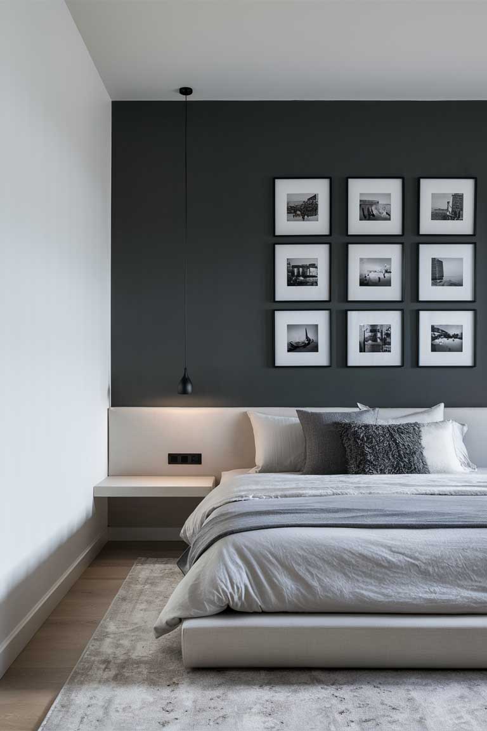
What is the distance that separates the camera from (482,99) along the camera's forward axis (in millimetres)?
4410

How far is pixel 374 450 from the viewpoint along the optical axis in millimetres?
3600

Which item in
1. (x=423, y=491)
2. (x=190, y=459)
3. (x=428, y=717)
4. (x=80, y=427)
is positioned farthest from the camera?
(x=190, y=459)

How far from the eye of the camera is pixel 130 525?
4.39 metres

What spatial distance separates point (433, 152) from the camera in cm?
441

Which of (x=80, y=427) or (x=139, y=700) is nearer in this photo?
(x=139, y=700)

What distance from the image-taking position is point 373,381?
174 inches

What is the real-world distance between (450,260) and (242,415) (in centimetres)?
178

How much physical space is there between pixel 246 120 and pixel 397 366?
6.53 ft

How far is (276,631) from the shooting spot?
2.32 m

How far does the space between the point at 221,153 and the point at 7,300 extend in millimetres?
2425

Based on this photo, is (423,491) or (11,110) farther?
(423,491)

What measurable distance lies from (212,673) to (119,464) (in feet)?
7.11

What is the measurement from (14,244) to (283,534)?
1.55 meters

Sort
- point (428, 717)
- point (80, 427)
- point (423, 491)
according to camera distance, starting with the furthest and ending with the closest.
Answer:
1. point (80, 427)
2. point (423, 491)
3. point (428, 717)

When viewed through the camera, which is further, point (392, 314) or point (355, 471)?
point (392, 314)

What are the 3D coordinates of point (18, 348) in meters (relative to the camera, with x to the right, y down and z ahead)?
(-0.91, -0.07, 2.59)

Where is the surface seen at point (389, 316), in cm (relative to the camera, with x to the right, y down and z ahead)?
(101, -33, 441)

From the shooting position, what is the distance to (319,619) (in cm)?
234

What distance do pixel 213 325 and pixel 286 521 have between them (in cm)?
209

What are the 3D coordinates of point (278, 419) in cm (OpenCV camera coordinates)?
(22, 35, 416)

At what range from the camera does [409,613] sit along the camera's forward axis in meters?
2.36

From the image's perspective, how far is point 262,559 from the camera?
94.6 inches
